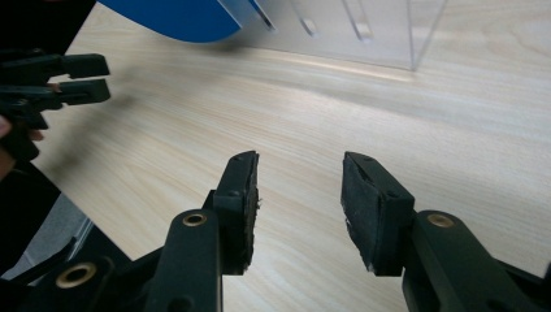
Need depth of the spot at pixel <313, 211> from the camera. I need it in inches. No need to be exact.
Close to 8 in.

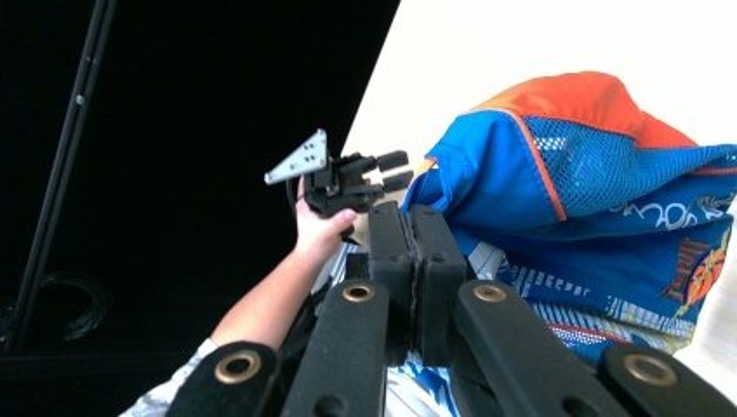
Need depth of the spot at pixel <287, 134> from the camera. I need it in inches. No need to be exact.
Close to 50 in.

